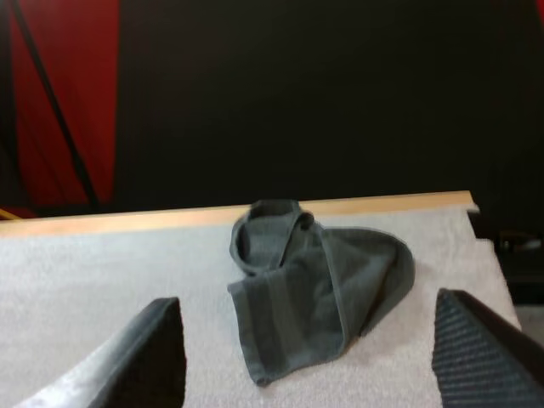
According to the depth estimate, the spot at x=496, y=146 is 1.3 meters from the camera.
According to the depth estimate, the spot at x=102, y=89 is 1.4 meters from the camera.
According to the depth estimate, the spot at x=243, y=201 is 1.5 meters from the camera.
